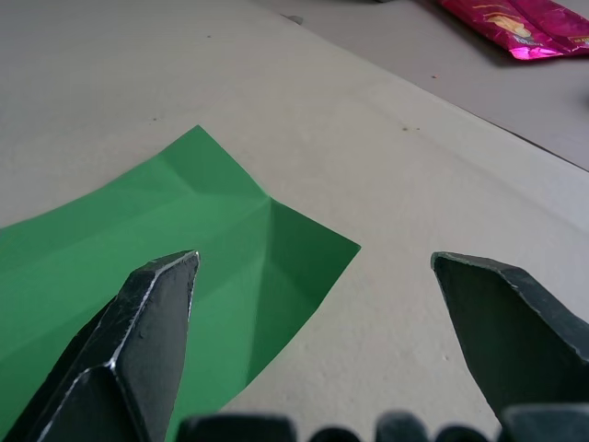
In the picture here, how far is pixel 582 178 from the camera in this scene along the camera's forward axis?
0.706 ft

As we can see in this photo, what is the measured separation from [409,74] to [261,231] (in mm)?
218

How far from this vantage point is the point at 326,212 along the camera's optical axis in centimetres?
19.8

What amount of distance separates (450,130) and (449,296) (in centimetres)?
18.9

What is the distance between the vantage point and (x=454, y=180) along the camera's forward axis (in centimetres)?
21.4

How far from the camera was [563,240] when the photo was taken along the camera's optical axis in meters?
0.182

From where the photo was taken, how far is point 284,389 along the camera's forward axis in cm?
13.4

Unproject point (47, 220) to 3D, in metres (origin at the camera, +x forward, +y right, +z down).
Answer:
(0.189, -0.132, 0.000)

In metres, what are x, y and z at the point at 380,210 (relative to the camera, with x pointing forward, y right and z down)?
(0.198, 0.048, -0.005)

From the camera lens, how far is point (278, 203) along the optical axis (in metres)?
0.200

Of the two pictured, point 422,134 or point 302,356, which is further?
point 422,134

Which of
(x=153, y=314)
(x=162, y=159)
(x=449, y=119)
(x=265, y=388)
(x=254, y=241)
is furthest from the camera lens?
(x=449, y=119)

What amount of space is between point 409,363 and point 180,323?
0.308ft

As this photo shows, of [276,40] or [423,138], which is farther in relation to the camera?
[276,40]

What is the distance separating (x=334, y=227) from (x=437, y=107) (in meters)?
0.148

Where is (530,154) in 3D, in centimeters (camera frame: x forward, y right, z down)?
(23.2, 15.5, -4.3)

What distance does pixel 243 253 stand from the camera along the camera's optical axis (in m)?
0.175

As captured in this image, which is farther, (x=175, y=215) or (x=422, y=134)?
(x=422, y=134)

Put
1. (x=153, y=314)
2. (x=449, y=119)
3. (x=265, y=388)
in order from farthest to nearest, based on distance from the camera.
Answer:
(x=449, y=119), (x=265, y=388), (x=153, y=314)

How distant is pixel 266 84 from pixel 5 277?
0.217m

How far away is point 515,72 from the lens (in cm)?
32.4

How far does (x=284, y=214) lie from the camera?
19.6 cm

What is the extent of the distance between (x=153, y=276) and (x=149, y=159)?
0.166 meters
